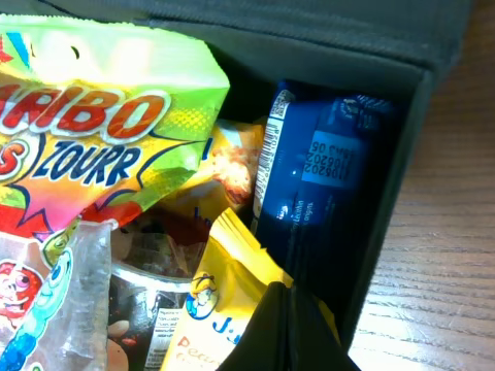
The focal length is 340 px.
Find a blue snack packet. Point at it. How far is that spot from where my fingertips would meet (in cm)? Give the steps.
Where the fingertips would meet: at (281, 306), depth ≈ 9.5 cm
Blue snack packet: at (325, 124), depth ≈ 10.4 cm
Ahead = object depth - fingertip depth = 10.4 - 9.5 = 0.9 cm
Right of the fingertips ≈ 1.3 cm
Down from the fingertips ≈ -5.3 cm
Total distance = √(ahead² + right² + down²) = √(0.9² + 1.3² + (-5.3)²) = 5.5 cm
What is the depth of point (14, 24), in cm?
12.3
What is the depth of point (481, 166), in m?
0.14
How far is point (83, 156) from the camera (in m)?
0.11
